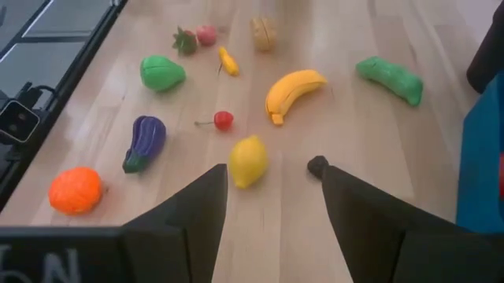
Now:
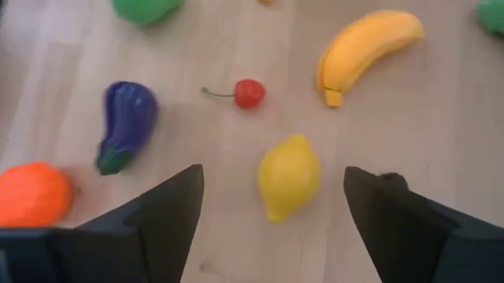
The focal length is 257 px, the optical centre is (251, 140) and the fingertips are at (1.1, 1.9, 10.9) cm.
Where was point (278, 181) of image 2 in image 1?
[240, 158]
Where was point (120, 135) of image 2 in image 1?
[141, 145]
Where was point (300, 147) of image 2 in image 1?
[253, 141]
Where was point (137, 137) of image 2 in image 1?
[152, 149]
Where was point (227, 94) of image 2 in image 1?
[209, 122]
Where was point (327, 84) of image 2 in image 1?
[270, 109]
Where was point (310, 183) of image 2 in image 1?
[261, 161]
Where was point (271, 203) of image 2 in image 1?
[237, 174]
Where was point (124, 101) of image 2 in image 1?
[145, 126]
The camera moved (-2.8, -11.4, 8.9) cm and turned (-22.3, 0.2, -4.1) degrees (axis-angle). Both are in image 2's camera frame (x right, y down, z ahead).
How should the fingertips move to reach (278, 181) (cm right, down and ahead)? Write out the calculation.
In image 1: (240, 158)
Lens distortion: small
Without the rotation = (240, 158) rotated by (22.3, -0.2, 4.1) degrees = (241, 54)
Shift in y = 54 - 181 = -127 px
Pixels from centre = 54 - 140 = -86 px
Depth = (focal length · move down - pixels from centre · move ahead) / shift = (257 · (-11.4) - (-86) · 8.9) / (-127) = (-2929.8 - (-765.4)) / (-127) = -2164.4 / (-127) = 17.0 cm
Right of the camera = (x - centre x) · depth / focal length = (278 - 251) · 17.0 / 257 = 1.8 cm
Down from the camera = (y - centre y) · depth / focal length = (181 - 140) · 17.0 / 257 = 2.7 cm
From the fingertips = (right, down, depth) - fingertips = (1.8, 2.7, 17.0) - (1.1, 1.9, 10.9) = (0.7, 0.8, 6.1) cm
Is that point where the fingertips would close? no
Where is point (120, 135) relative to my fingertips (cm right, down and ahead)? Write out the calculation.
In image 1: (141, 145)
Lens distortion: small
Without the rotation = (141, 145) rotated by (22.3, -0.2, 4.1) degrees = (135, 31)
Shift in y = 31 - 135 = -104 px
Pixels from centre = 31 - 140 = -109 px
Depth = (focal length · move down - pixels from centre · move ahead) / shift = (257 · (-11.4) - (-109) · 8.9) / (-104) = (-2929.8 - (-970.1)) / (-104) = -1959.7 / (-104) = 18.8 cm
Right of the camera = (x - centre x) · depth / focal length = (120 - 251) · 18.8 / 257 = -9.6 cm
Down from the camera = (y - centre y) · depth / focal length = (135 - 140) · 18.8 / 257 = -0.4 cm
From the fingertips = (right, down, depth) - fingertips = (-9.6, -0.4, 18.8) - (1.1, 1.9, 10.9) = (-10.7, -2.3, 7.9) cm
Is that point where the fingertips would close? no
